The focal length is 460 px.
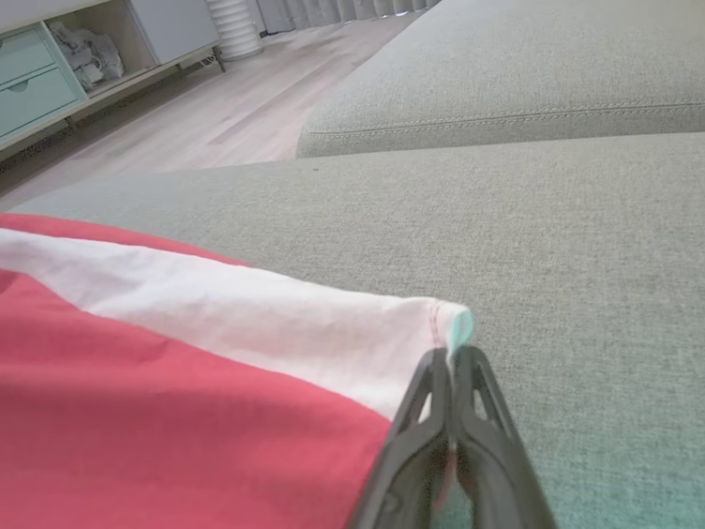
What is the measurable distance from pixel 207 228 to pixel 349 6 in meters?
3.909

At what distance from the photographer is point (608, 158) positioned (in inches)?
9.67

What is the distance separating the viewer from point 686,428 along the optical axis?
0.102 m

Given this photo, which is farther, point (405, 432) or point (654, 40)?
point (654, 40)

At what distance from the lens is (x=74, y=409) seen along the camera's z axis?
0.142 m

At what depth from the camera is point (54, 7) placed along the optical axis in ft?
8.632

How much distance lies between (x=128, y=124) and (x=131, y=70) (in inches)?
17.93

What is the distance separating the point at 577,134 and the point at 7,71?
2369 mm

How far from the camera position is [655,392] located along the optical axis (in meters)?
0.113

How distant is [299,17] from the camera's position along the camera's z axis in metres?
3.919

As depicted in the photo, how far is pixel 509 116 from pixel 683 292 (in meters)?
0.367

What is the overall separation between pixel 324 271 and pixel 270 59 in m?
3.263

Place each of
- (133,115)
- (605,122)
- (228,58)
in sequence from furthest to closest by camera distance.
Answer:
1. (228,58)
2. (133,115)
3. (605,122)

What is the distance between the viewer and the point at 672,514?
88 millimetres

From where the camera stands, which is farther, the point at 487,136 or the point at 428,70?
the point at 428,70

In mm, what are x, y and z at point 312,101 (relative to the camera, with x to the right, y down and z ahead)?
(-151, -668, 2091)

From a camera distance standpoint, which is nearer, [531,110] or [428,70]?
[531,110]

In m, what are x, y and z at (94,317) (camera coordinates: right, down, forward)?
(-0.086, 0.019, 0.174)

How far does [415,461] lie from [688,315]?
0.116 metres

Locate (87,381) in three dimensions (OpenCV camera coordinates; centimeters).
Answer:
(-7.6, 3.5, 14.7)

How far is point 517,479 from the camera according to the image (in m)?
0.062

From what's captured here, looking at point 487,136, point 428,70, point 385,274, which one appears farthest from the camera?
point 428,70

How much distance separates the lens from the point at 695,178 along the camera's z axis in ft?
0.650
